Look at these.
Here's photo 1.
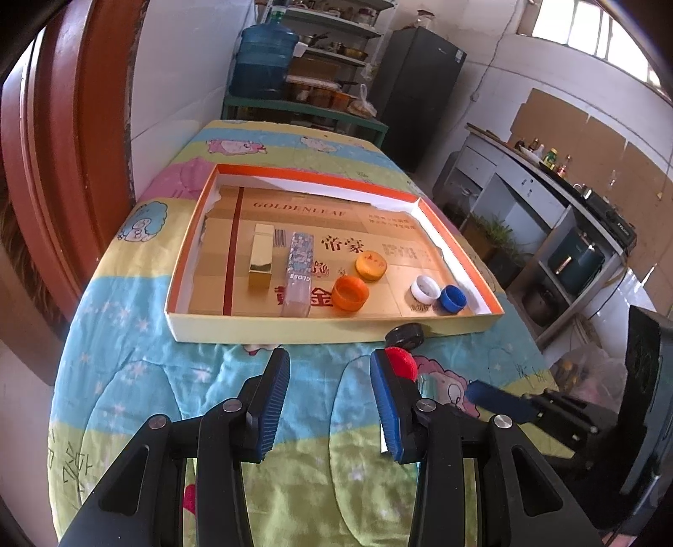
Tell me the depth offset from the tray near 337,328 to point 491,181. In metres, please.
Point 491,181 is 1.022 m farther back.
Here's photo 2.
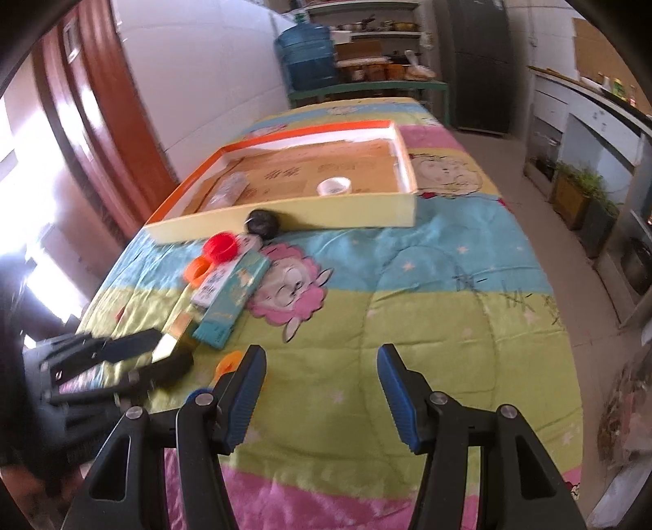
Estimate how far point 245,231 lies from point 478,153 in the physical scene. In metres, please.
It's about 1.866 m.
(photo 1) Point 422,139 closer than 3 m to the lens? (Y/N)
Y.
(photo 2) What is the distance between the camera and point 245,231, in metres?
Looks like 0.226 m.
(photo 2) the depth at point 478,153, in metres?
1.357 m.
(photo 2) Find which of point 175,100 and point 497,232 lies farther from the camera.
That would be point 175,100.
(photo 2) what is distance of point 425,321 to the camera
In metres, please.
It's 0.142 m away.
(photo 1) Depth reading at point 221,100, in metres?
Roughly 0.763 m.
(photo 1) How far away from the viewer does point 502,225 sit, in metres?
It's about 1.324 m away.
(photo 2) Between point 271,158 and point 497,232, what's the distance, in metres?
About 0.327 m, straight-line.
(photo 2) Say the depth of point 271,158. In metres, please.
Depth: 0.348 m.
